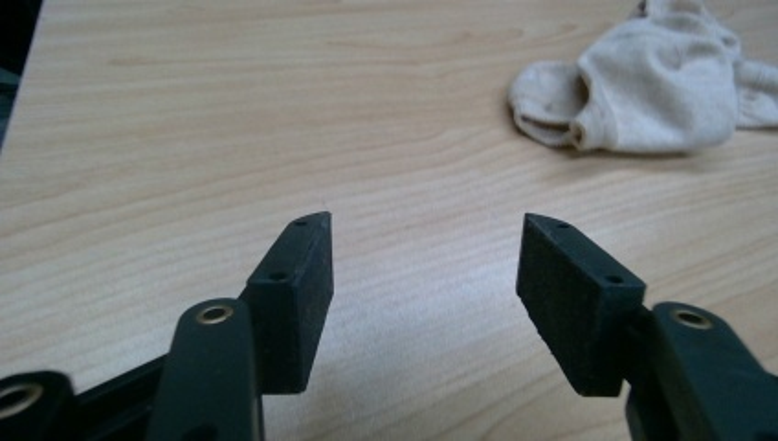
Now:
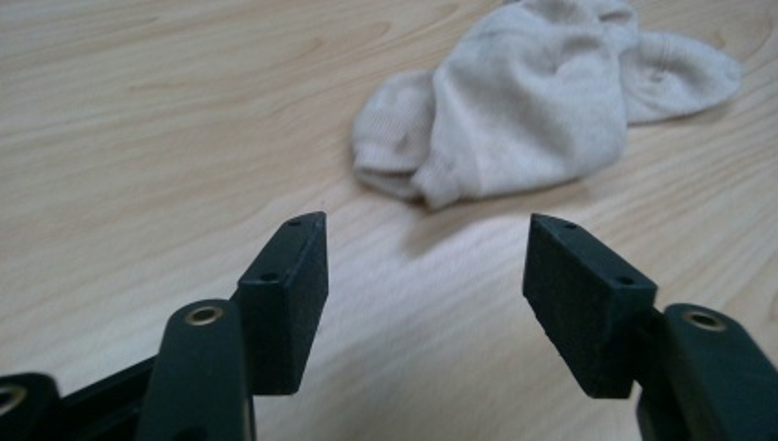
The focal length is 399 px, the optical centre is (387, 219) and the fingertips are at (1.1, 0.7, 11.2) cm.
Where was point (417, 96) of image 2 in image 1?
[558, 77]
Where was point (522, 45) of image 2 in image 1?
[657, 43]
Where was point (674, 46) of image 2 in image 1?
[769, 72]
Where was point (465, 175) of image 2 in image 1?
[609, 127]
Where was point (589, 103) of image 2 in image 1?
[709, 92]
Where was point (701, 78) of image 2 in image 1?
out of view
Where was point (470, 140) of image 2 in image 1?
[611, 107]
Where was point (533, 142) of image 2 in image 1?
[657, 117]
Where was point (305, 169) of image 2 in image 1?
[470, 115]
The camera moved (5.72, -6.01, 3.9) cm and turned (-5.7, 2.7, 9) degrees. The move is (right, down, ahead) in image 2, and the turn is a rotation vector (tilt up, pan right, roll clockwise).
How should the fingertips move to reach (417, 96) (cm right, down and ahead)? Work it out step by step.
Same point in image 1: (558, 77)
Lens distortion: small
Corrected for the turn = (558, 77) rotated by (5.7, -2.7, -9) degrees = (515, 9)
Disparity in x = 515 - 417 = 98 px
Pixels from centre = 515 - 387 = 128 px
Depth = (focal length * move right - pixels from centre * move ahead) / disparity = (399 * 5.72 - 128 * 3.9) / 98 = (2282.28 - 499.2) / 98 = 1783.08 / 98 = 18.2 cm
Right of the camera = (x - centre x) * depth / focal length = (417 - 387) * 18.2 / 399 = 1.4 cm
Down from the camera = (y - centre y) * depth / focal length = (96 - 219) * 18.2 / 399 = -5.6 cm
Offset = (right, down, depth) - fingertips = (1.4, -5.6, 18.2) - (1.1, 0.7, 11.2) = (0.3, -6.3, 7.0) cm
Between the fingers? no
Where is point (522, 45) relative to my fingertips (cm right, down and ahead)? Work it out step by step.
Same point in image 1: (657, 43)
Lens distortion: small
Corrected for the turn = (657, 43) rotated by (5.7, -2.7, -9) degrees = (610, -41)
Disparity in x = 610 - 522 = 88 px
Pixels from centre = 610 - 387 = 223 px
Depth = (focal length * move right - pixels from centre * move ahead) / disparity = (399 * 5.72 - 223 * 3.9) / 88 = (2282.28 - 869.7) / 88 = 1412.58 / 88 = 16.1 cm
Right of the camera: about 5.5 cm
Down from the camera: about -7.1 cm
Offset = (right, down, depth) - fingertips = (5.5, -7.1, 16.1) - (1.1, 0.7, 11.2) = (4.4, -7.8, 4.9) cm
Between the fingers? no
